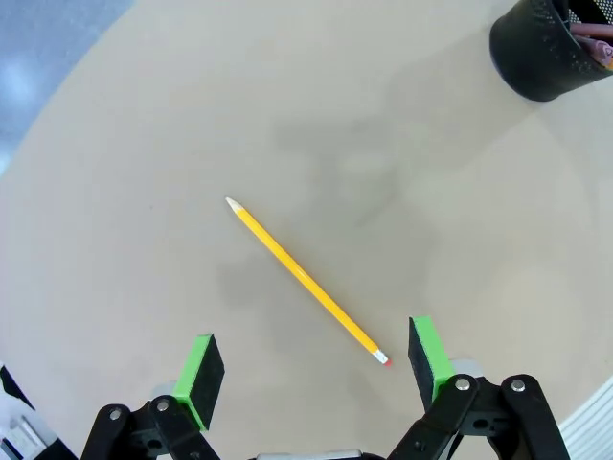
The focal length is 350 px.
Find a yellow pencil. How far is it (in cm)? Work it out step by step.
Position in the image: (304, 277)
Edges: (226, 198), (388, 365)
Size in pixels = √((388 − 226)² + (365 − 198)²) = 233 px
Real size ≈ 18.9 cm
Depth = focal length × real size / size in pixels = 350 × 18.9 / 233 = 28.4 cm
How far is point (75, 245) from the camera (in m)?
0.282
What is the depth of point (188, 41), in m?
0.247
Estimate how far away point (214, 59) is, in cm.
24.8
